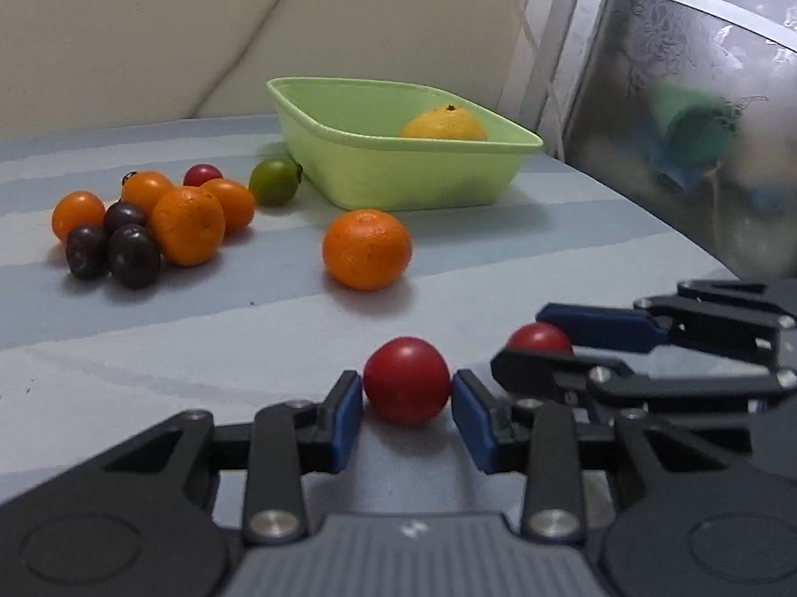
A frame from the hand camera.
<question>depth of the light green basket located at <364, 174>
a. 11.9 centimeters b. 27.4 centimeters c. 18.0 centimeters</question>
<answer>b.</answer>
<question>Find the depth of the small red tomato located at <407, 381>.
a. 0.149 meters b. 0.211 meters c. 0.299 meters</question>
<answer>a.</answer>
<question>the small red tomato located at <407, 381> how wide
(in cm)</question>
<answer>2.9 centimeters</answer>
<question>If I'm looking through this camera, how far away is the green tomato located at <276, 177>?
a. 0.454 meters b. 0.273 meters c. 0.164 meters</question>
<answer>b.</answer>
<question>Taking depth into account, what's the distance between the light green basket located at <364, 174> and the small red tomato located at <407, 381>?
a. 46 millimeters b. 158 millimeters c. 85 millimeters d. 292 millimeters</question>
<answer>b.</answer>
